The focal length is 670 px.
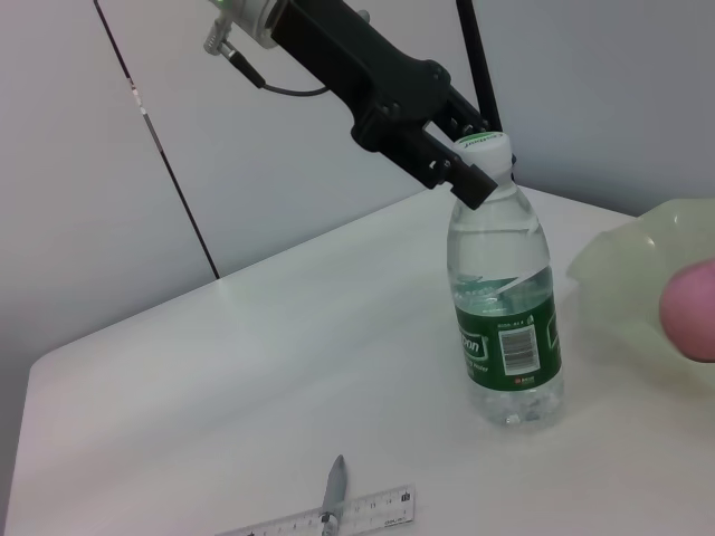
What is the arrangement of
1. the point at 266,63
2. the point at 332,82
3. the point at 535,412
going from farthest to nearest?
the point at 266,63
the point at 535,412
the point at 332,82

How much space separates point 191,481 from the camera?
0.48m

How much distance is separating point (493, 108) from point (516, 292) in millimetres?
543

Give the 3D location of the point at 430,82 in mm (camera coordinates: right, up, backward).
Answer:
(34, 99, -358)

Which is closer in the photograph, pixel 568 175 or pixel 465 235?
pixel 465 235

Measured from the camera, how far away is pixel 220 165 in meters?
0.80

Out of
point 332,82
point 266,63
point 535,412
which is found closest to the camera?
point 332,82

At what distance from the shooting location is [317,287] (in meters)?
0.72

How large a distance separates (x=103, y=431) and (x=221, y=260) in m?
0.30

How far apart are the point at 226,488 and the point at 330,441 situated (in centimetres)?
7.6

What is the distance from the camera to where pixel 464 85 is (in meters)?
0.87

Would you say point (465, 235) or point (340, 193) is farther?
point (340, 193)

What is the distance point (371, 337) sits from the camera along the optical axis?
585 mm

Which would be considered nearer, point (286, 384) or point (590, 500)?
point (590, 500)

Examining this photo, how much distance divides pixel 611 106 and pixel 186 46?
1.472 ft

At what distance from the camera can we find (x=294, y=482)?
443 millimetres

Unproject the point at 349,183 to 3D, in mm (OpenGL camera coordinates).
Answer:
(-21, 110, -868)

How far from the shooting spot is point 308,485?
438 mm

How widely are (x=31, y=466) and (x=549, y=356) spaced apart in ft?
1.41

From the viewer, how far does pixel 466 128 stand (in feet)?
1.27

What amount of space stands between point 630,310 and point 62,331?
623mm

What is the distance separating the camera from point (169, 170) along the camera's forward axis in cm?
78.0

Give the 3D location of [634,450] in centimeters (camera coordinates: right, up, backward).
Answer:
(15.0, -10.1, -38.2)
